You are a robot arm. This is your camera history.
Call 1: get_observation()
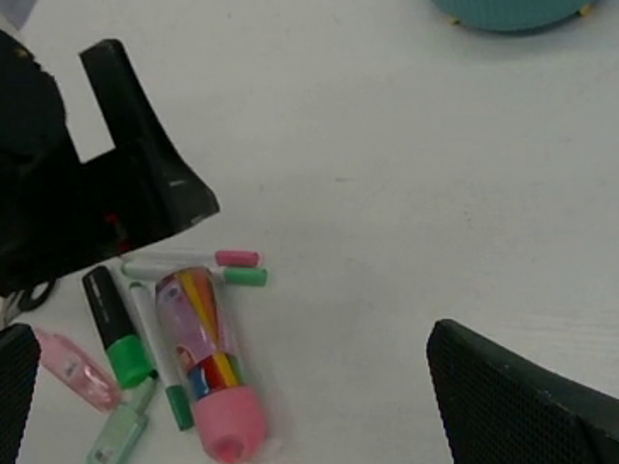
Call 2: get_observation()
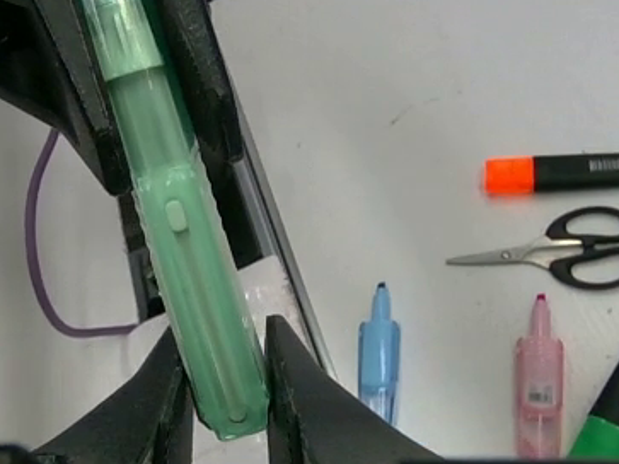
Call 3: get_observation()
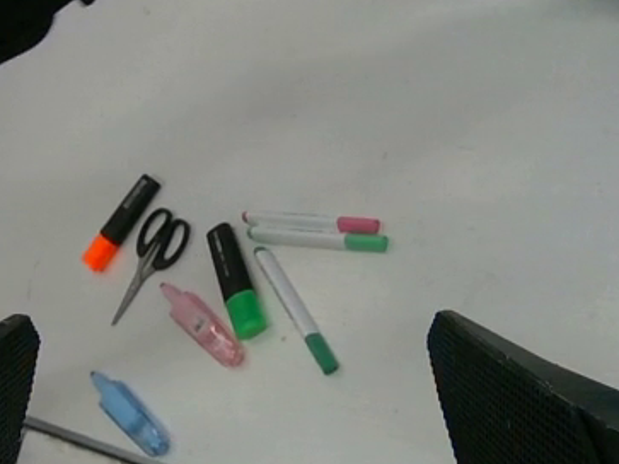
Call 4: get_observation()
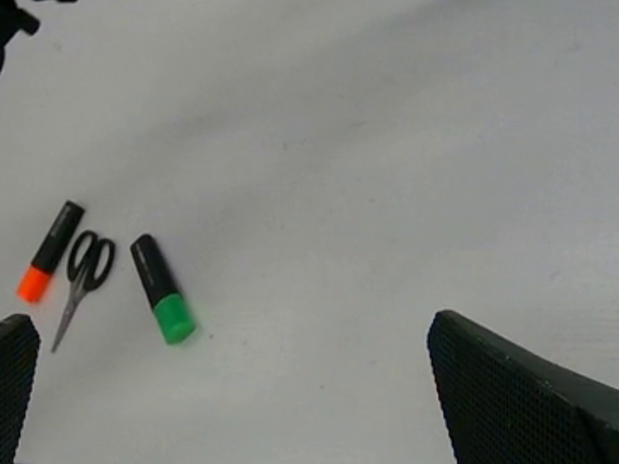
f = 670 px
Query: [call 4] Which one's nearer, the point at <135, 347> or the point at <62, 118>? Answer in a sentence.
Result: Of the point at <62, 118> and the point at <135, 347>, the one nearer the lens is the point at <135, 347>.
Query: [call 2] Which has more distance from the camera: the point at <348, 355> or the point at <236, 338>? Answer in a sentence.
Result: Given the point at <236, 338> and the point at <348, 355>, the farther one from the lens is the point at <348, 355>.
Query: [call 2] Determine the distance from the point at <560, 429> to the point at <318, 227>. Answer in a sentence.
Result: The distance separating the point at <560, 429> and the point at <318, 227> is roughly 22.1 centimeters.
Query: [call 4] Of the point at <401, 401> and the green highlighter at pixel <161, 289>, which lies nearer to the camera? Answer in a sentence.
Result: Between the point at <401, 401> and the green highlighter at pixel <161, 289>, the one closer to the camera is the point at <401, 401>.
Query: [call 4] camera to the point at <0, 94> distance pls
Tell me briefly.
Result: The point at <0, 94> sits 79.4 centimeters from the camera.
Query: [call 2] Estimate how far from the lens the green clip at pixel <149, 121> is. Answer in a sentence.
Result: The green clip at pixel <149, 121> has a depth from the camera of 10.1 centimeters.
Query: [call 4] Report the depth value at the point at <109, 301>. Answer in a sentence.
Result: The distance between the lens and the point at <109, 301> is 57.9 centimeters.
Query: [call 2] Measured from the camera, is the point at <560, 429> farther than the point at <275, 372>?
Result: Yes.
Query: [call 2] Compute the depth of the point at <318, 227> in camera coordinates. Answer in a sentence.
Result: The picture puts the point at <318, 227> at a depth of 52.7 centimeters.
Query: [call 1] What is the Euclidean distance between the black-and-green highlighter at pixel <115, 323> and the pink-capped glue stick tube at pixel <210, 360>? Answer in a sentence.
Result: The distance from the black-and-green highlighter at pixel <115, 323> to the pink-capped glue stick tube at pixel <210, 360> is 10.5 centimeters.
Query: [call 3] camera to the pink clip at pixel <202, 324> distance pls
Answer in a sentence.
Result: The distance between the camera and the pink clip at pixel <202, 324> comes out to 54.1 centimeters.
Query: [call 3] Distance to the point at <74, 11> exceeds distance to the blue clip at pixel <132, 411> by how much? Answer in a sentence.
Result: Measured from the camera, the point at <74, 11> sits behind the blue clip at pixel <132, 411> by 29.5 centimeters.
